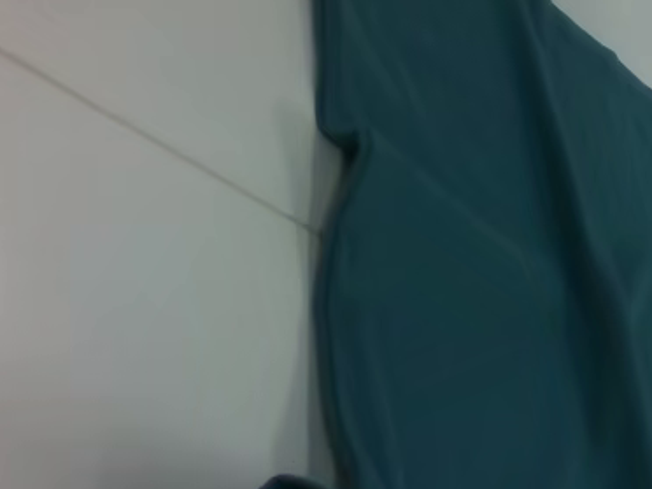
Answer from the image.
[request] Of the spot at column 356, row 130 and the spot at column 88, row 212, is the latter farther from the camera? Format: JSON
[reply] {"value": false}
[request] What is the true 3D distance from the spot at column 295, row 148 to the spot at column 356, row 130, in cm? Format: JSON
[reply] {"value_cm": 3.5}
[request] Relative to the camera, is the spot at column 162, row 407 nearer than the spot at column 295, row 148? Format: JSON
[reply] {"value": true}
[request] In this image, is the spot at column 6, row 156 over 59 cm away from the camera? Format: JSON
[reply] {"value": false}
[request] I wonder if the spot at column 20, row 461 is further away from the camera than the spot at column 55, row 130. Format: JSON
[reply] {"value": false}
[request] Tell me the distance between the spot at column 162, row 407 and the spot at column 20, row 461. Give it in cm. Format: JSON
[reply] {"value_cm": 4.5}
